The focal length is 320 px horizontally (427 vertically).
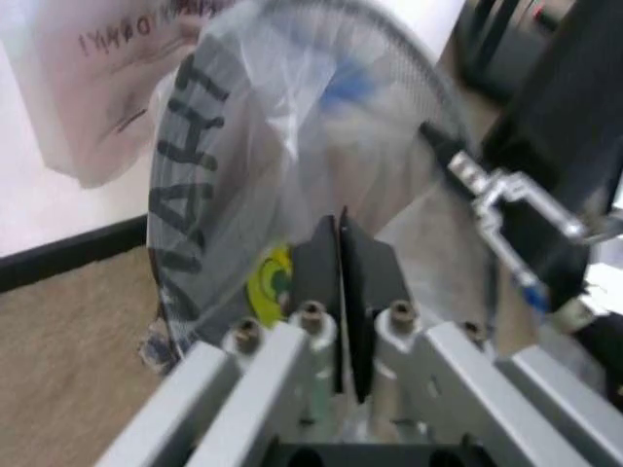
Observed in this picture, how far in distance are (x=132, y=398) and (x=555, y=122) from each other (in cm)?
80.3

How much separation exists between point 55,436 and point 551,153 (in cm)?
88.0

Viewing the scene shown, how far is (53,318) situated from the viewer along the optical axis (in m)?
0.44

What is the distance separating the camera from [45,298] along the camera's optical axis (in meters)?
0.45

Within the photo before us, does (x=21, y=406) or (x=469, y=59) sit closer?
(x=21, y=406)

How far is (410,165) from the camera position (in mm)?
257

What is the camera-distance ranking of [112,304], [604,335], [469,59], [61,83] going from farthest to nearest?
[469,59] → [112,304] → [61,83] → [604,335]

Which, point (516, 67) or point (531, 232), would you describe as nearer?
point (531, 232)

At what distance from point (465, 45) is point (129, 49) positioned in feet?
3.49

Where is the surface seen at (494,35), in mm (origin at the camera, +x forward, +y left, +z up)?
(992, -584, 473)

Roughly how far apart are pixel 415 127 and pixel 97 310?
1.550 feet

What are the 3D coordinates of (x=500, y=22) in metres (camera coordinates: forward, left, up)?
(0.975, -0.593, 0.495)

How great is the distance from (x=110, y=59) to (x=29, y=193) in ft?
0.69

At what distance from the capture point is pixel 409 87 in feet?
0.80

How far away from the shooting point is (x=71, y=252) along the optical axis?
0.46 metres

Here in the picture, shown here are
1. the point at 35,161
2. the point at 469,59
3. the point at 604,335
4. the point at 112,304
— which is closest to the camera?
the point at 604,335

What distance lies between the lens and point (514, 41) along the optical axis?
1146mm

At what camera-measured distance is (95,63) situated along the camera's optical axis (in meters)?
0.27

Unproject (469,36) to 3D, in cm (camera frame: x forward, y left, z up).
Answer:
(106.4, -54.1, 50.5)

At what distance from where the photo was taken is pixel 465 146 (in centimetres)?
24.2

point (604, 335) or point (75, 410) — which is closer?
point (604, 335)

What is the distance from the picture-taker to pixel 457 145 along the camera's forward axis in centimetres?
24.3

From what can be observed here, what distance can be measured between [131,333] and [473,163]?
471 mm
